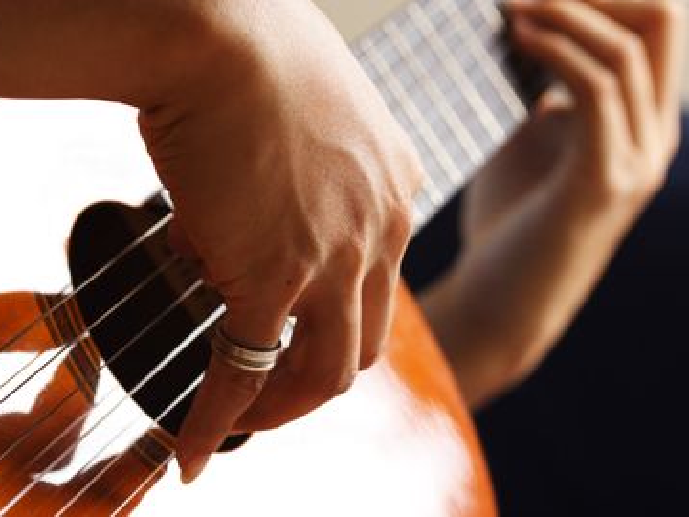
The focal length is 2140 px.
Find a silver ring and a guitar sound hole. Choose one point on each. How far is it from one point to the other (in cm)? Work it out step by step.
Silver ring: pixel (249, 353), depth: about 59.0 cm
Guitar sound hole: pixel (138, 309), depth: about 64.8 cm
Difference across the image: about 3.8 cm
Depth difference = 64.8 - 59.0 = 5.8 cm
Total distance = sqrt(difference across the image^2 + depth difference^2) = sqrt(3.8^2 + 5.8^2) = 6.9 cm
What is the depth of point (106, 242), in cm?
65.2
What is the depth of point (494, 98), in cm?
85.1
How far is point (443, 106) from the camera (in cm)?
81.8
